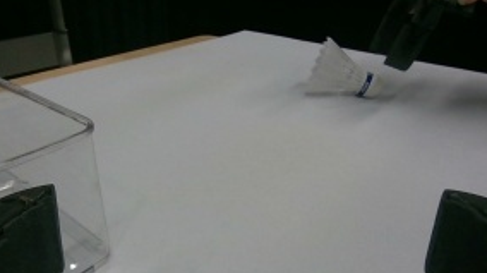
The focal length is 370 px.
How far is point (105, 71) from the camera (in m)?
0.483
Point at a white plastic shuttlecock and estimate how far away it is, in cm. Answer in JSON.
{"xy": [338, 76], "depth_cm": 41.3}
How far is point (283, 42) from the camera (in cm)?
62.3
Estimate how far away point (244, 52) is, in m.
0.566
